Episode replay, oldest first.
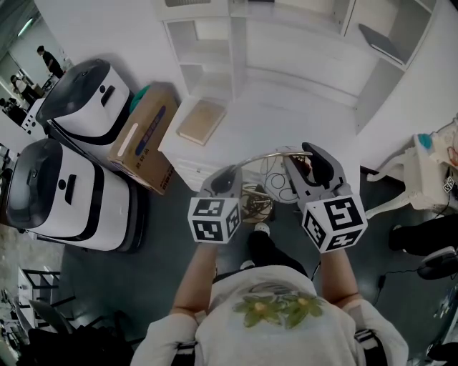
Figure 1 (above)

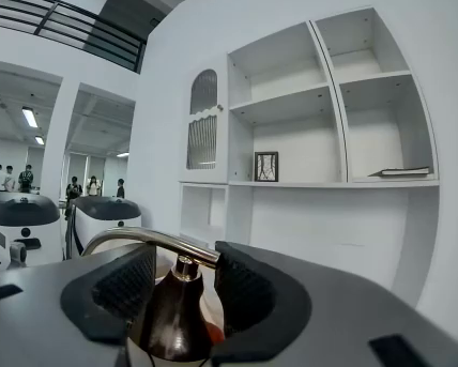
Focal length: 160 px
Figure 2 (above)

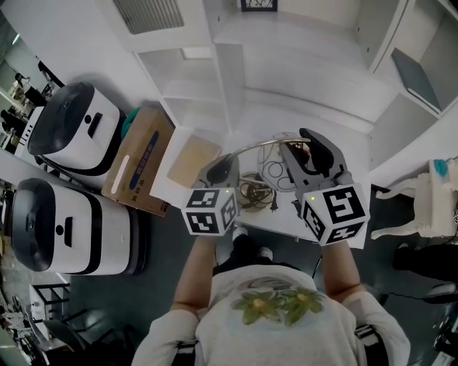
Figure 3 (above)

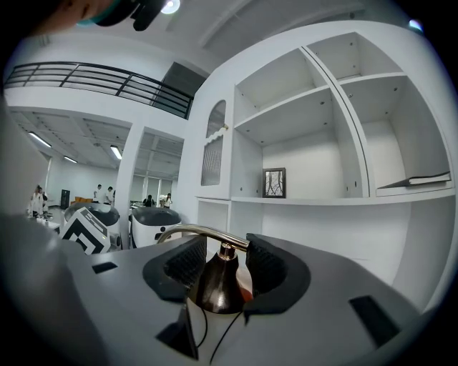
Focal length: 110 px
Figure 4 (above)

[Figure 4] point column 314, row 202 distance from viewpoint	0.21 m
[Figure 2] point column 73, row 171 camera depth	4.15 m
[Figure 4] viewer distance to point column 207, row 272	0.10 m
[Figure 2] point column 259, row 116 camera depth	0.72 m
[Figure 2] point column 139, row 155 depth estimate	1.52 m
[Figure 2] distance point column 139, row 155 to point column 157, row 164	0.39 m
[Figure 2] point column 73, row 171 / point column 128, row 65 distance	5.00 m
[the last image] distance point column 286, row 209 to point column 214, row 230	0.47 m
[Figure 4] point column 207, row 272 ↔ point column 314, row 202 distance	0.25 m
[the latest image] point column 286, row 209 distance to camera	0.47 m
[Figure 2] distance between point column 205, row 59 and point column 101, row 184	6.00 m
